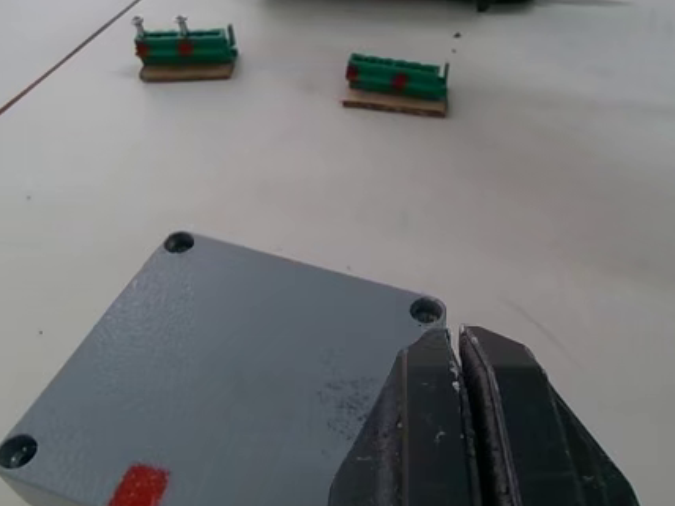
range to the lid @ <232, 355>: 5.6 in.
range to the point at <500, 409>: 2.6 in.
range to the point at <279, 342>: 5.7 in.
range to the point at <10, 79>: 13.1 in.
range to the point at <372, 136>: 11.5 in.
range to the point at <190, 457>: 4.9 in.
